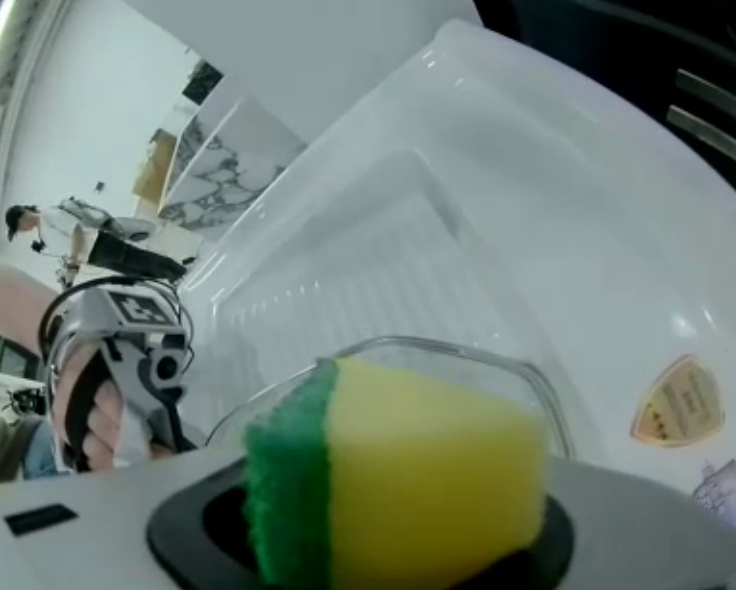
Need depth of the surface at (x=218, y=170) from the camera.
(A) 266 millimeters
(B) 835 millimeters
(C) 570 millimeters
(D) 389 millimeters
(C)
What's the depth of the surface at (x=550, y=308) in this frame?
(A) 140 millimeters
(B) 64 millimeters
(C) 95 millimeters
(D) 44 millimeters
(A)
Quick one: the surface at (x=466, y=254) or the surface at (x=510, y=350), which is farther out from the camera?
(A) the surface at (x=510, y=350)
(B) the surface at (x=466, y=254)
(B)
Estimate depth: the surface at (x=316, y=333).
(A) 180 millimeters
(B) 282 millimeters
(B)
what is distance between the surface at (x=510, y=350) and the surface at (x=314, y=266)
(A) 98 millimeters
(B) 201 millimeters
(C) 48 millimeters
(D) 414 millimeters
(B)
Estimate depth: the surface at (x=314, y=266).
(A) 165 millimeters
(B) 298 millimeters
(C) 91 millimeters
(B)
